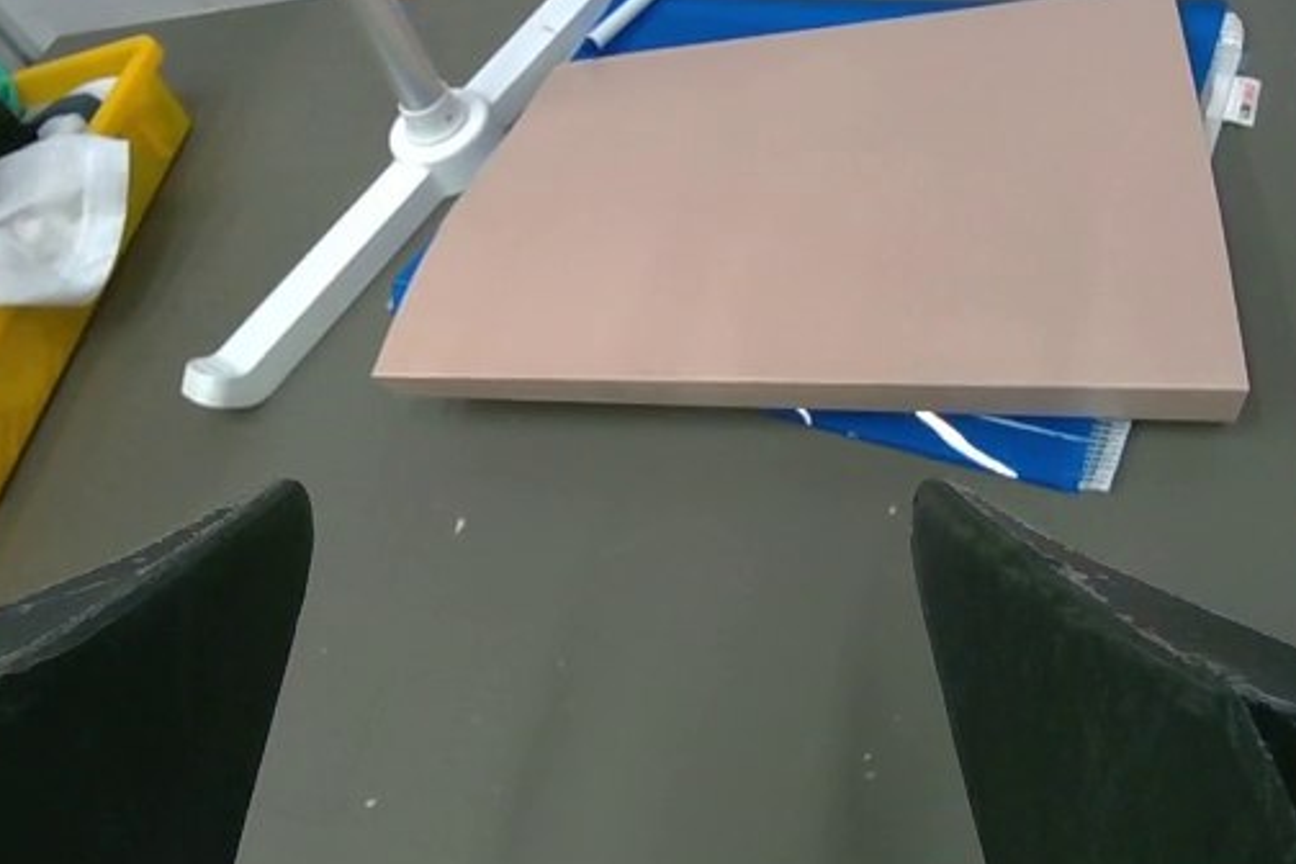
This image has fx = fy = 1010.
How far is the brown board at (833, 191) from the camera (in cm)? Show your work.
Actual size ≈ 30.8 cm
Opposite edges: (475, 180), (1217, 203)
Apparent size = √((1217 − 475)² + (203 − 180)²) = 742 px
Depth = focal length × actual size ÷ apparent size = 1010 × 30.8 ÷ 742 = 41.9 cm
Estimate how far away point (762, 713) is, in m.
0.319
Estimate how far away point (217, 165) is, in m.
0.636
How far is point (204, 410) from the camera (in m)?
0.498
